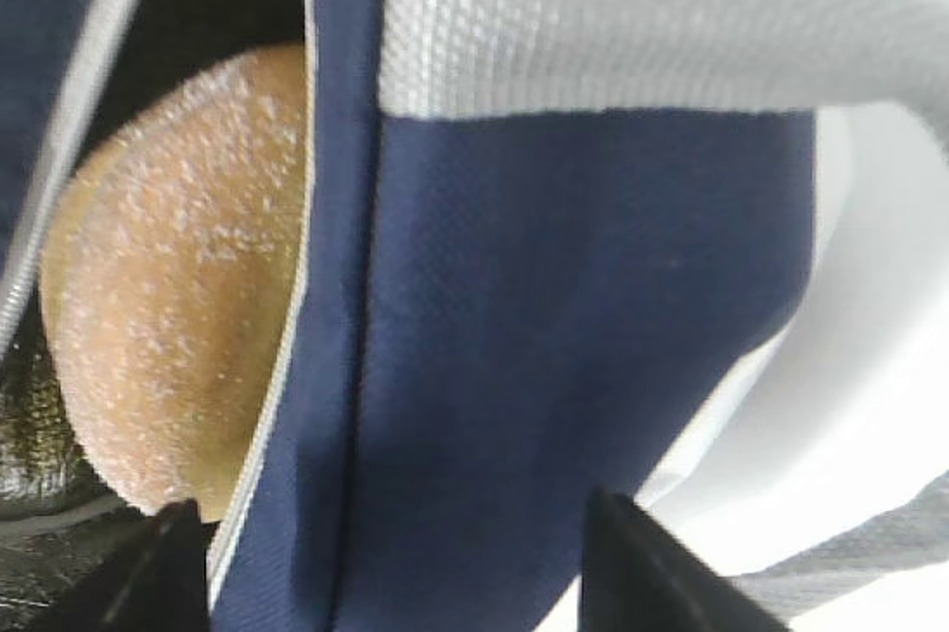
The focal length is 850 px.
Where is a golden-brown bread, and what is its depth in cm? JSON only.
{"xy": [174, 236], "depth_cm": 15.0}
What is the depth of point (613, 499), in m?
0.11
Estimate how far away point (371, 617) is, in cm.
12.4
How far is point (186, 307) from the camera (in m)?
0.15
